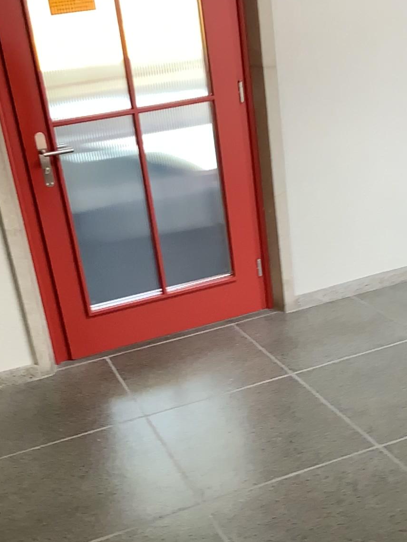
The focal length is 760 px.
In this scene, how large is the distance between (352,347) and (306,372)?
0.31 m

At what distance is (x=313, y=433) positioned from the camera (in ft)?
9.18

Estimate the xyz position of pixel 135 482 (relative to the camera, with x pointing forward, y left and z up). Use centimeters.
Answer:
(261, 24, -75)

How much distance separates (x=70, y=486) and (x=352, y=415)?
110 cm

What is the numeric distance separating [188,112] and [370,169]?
1.02 metres

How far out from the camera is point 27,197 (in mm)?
3413

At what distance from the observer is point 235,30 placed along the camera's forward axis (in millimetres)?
3587

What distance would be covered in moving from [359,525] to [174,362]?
57.7 inches

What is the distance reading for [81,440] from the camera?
2943 mm

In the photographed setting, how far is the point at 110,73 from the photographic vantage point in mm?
3407

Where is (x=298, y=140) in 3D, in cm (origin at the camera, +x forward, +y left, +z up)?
(375, -47, 63)

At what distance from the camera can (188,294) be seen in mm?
3832

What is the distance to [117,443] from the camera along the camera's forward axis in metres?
2.89

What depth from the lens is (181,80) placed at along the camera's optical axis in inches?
140

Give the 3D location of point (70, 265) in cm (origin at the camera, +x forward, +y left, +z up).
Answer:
(357, 62, 2)

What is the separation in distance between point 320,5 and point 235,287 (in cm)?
139

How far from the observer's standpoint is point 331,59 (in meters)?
3.71
